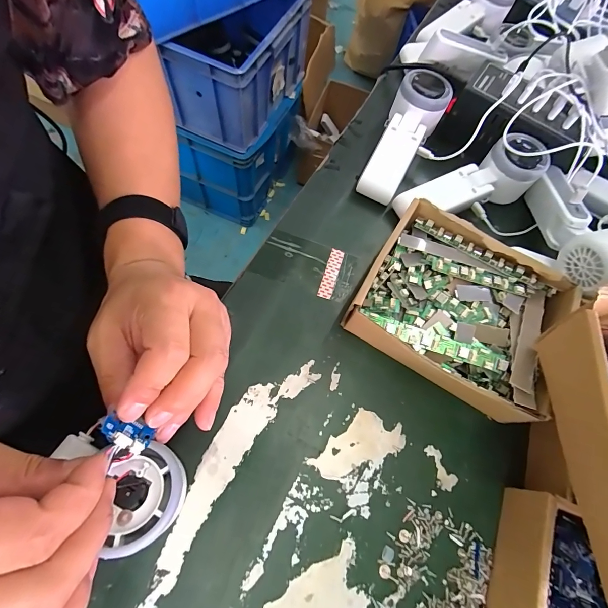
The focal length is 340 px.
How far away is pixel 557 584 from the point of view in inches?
8.46

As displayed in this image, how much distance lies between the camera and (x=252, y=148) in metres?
0.926

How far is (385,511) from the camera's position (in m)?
0.256

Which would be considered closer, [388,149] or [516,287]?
[516,287]

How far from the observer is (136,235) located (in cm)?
27.0

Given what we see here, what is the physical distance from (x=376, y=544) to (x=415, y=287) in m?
0.201

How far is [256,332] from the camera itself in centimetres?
29.5

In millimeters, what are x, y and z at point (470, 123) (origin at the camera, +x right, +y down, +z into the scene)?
(188, -203, 368)

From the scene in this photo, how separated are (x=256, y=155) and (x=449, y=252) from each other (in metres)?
0.788

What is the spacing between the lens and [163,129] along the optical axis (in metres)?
0.312

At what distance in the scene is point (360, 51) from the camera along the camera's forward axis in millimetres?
1404

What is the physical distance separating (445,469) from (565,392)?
0.106 metres

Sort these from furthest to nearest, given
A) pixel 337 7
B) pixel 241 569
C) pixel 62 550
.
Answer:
pixel 337 7 > pixel 241 569 > pixel 62 550

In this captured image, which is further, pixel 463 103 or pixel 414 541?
pixel 463 103

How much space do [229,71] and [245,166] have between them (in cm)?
25.9

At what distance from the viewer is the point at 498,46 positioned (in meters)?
0.385

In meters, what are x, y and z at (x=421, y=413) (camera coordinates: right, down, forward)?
(0.100, 0.093, 0.286)

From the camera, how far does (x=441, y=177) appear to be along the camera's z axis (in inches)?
13.87

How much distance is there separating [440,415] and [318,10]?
1.874 m

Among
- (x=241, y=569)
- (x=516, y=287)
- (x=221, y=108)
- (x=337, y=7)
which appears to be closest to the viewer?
(x=241, y=569)

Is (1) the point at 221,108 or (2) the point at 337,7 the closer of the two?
(1) the point at 221,108

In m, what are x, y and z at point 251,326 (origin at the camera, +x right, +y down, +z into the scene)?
(-0.046, 0.019, 0.296)
